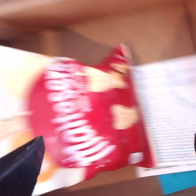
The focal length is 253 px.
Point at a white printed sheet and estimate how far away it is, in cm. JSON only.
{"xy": [173, 111], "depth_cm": 21.8}
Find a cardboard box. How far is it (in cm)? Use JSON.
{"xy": [162, 22], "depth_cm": 21.8}
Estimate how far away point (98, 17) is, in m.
0.224
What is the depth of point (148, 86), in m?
0.220
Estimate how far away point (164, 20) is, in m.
0.218
